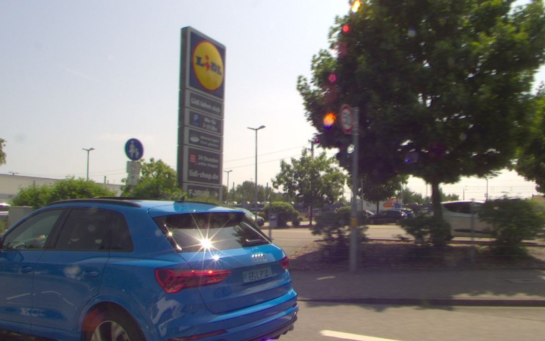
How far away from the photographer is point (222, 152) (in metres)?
17.5

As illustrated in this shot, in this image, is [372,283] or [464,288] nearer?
[464,288]

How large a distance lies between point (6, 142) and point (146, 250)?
2087 centimetres

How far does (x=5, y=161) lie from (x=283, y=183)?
20.6 m

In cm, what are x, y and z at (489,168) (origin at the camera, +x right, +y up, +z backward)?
(583, 5, -1173)

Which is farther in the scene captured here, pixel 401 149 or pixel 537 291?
pixel 401 149

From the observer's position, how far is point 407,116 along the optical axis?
10.3 meters

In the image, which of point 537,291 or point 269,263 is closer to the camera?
point 269,263

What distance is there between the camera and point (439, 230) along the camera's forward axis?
34.1 ft

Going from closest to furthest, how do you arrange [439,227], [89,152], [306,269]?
[306,269] → [439,227] → [89,152]

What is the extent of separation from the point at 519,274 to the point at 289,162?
2744cm

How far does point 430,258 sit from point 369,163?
3.59 m

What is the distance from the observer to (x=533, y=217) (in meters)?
10.7

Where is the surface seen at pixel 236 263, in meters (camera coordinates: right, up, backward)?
(-0.26, -0.65, -3.23)

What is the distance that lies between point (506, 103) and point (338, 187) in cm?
2493

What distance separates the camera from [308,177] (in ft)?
117

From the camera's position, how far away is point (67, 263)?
3.98 m

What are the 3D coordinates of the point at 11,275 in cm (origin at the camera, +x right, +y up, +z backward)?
(-252, -98, -439)

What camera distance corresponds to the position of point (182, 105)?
52.7ft

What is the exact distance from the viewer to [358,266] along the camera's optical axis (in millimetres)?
10141

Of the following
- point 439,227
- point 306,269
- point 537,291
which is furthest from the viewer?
point 439,227

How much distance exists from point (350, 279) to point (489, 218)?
14.3 feet

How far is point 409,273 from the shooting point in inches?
365
